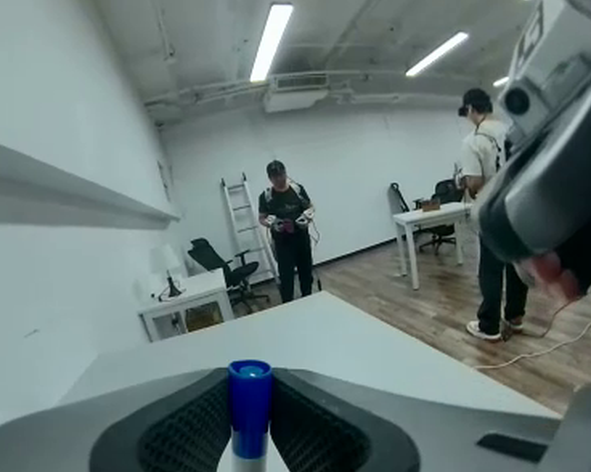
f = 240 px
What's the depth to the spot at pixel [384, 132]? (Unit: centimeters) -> 524.5
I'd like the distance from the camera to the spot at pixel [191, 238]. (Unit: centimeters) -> 395.2
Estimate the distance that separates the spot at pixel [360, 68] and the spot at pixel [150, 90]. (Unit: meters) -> 3.743
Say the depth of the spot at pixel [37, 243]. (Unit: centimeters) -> 50.9
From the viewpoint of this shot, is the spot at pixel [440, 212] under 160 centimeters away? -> No
